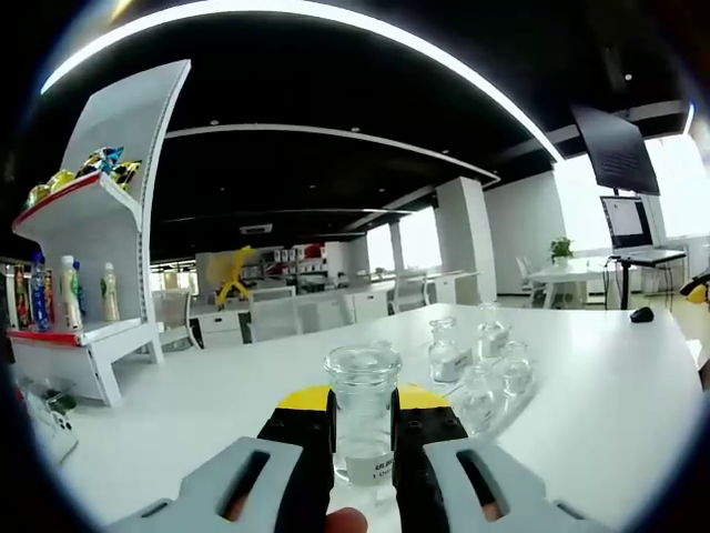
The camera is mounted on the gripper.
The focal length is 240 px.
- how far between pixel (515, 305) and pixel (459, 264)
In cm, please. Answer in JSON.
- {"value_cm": 135.5}
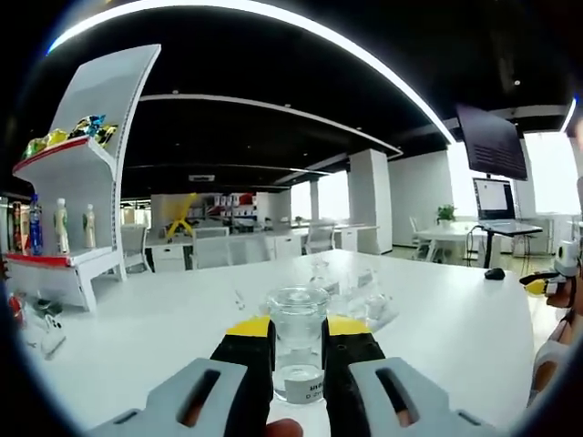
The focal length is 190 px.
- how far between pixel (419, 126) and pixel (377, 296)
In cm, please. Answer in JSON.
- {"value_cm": 429.5}
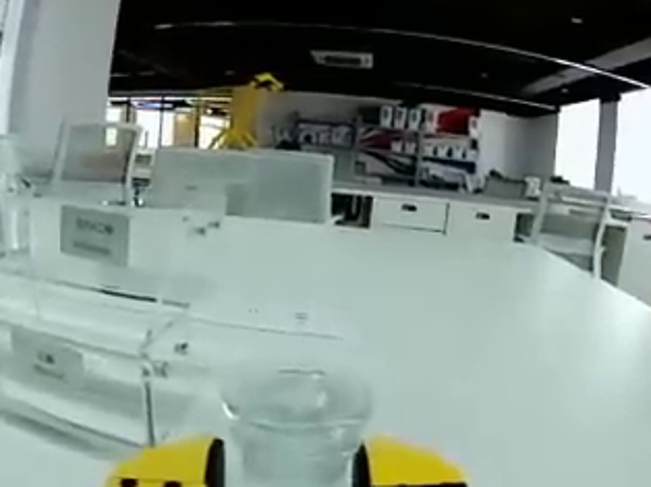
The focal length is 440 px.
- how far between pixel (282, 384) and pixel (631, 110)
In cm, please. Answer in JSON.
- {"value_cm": 564.7}
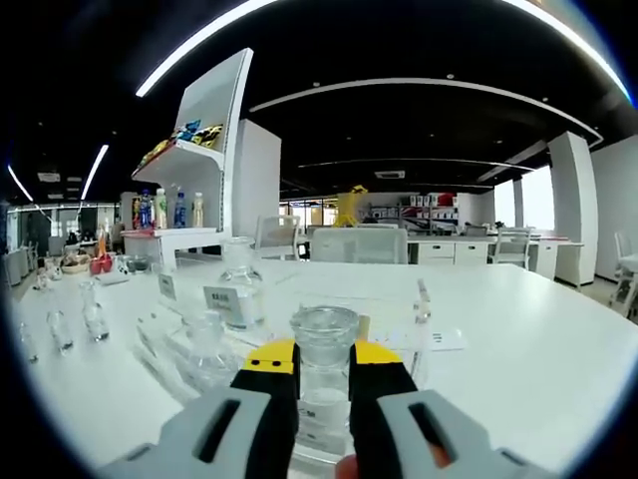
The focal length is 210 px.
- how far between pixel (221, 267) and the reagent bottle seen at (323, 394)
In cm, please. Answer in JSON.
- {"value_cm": 84.7}
